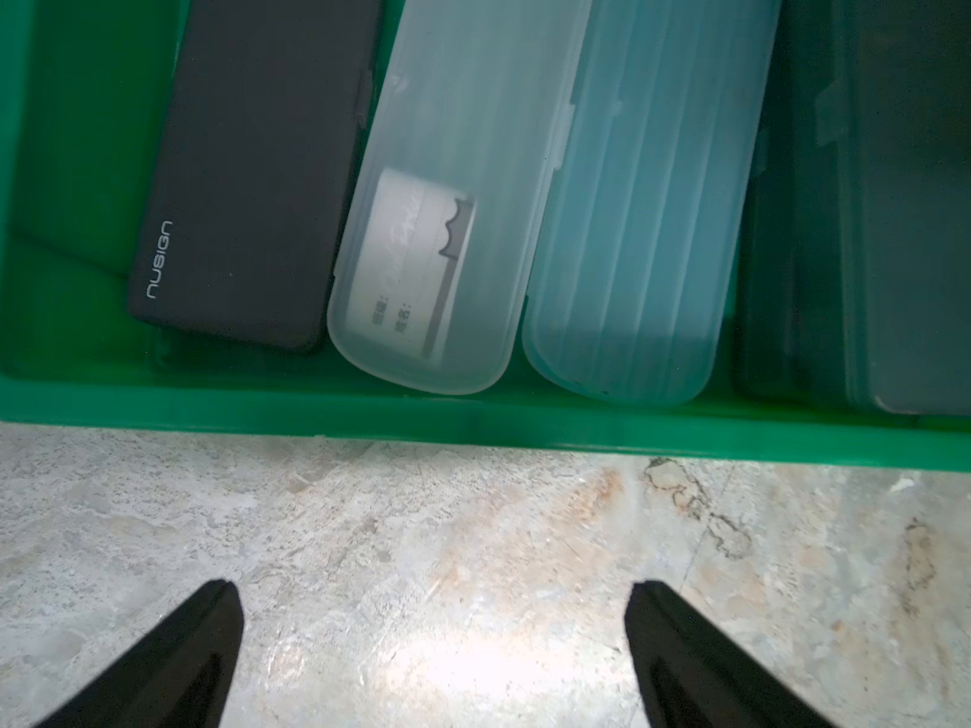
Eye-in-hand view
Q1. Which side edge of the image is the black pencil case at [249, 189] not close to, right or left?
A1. right

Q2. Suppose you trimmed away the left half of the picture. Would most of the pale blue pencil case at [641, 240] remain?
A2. yes

